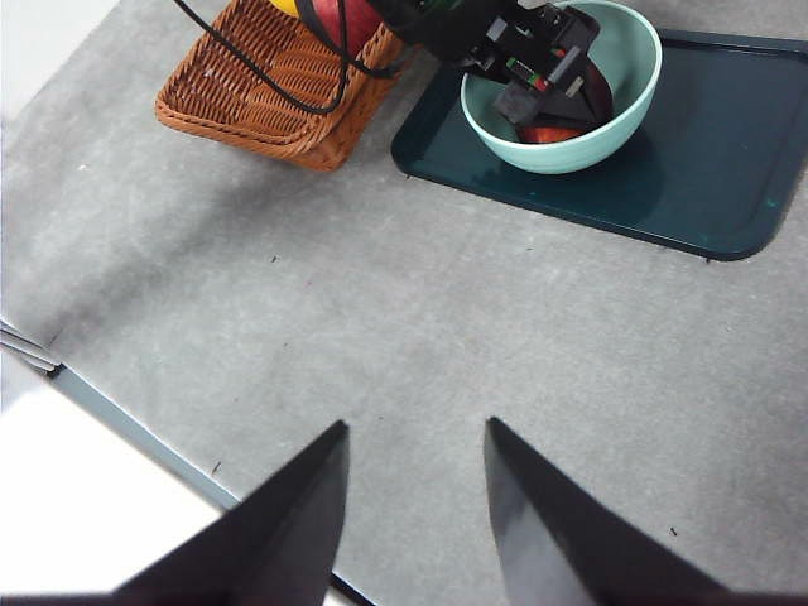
How do I get my jaws over to the teal bowl @ x=626, y=49? Need all three directions.
Answer: 13.3cm right, 9.0cm up and 28.7cm forward
What up/down adjustment of the end effector, in its own frame, centers it on the dark teal tray @ x=702, y=182?
Answer: 1.4cm up
Measured only along the gripper's pointing direction, how far away from the fingertips is the dark teal tray @ x=702, y=182?
Answer: 24.3cm
Quick one: is the dark teal tray @ x=702, y=182 leftward of the tool tip?
Answer: no
